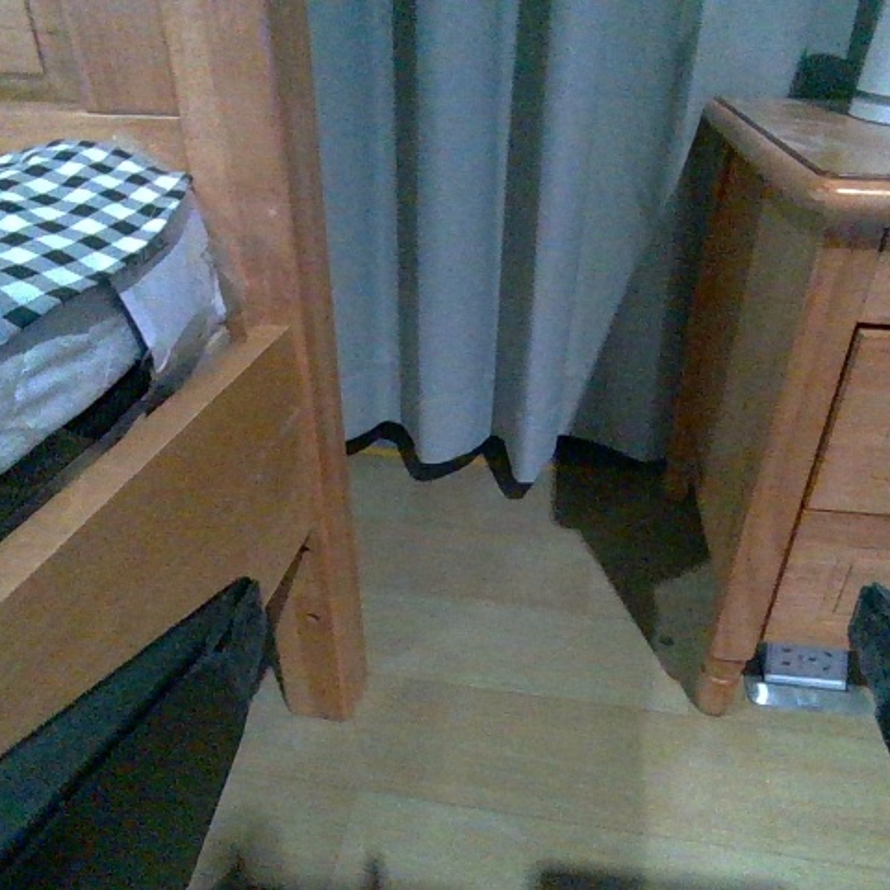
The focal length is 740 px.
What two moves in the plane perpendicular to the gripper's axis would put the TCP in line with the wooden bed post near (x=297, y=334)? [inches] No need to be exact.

To line the gripper up with the wooden bed post near (x=297, y=334) in its own frame, it should move 5 in to the left and 4 in down.

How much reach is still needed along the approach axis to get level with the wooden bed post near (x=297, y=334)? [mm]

372 mm along the approach axis.

